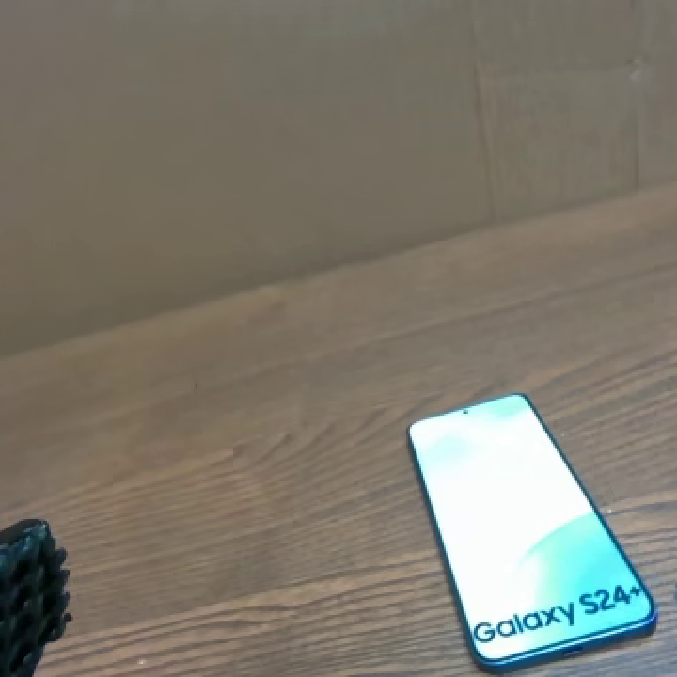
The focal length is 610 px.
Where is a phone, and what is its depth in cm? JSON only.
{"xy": [551, 595], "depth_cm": 25.4}
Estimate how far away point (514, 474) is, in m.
0.316
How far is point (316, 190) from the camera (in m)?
0.598
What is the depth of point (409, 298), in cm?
53.0
